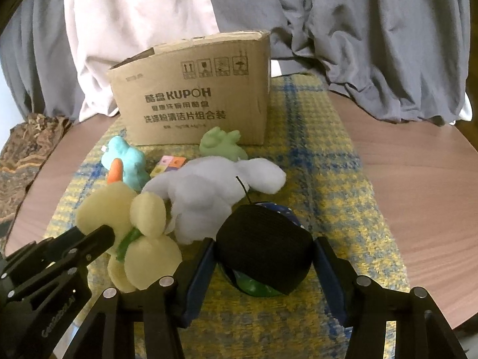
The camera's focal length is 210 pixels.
To make the white plush near <203, 191> as far from the camera as the black round plush toy near <260, 244>, which way would the white plush near <203, 191> need to move, toward the camera or away from the camera?

toward the camera

If they were exactly equal in size, which would fill more of the frame: the white plush near <203, 191> or the black round plush toy near <260, 244>?

the black round plush toy

